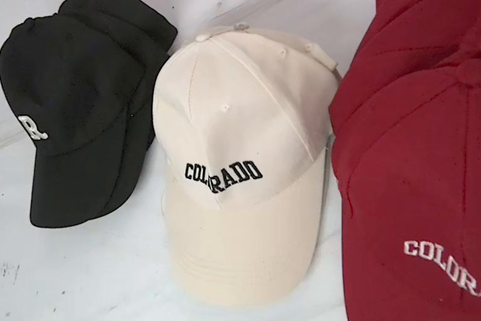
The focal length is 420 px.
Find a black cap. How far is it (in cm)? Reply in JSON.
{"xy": [69, 75], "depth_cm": 49.1}
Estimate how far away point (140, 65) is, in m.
0.498
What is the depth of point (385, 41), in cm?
30.8
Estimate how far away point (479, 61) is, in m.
0.227
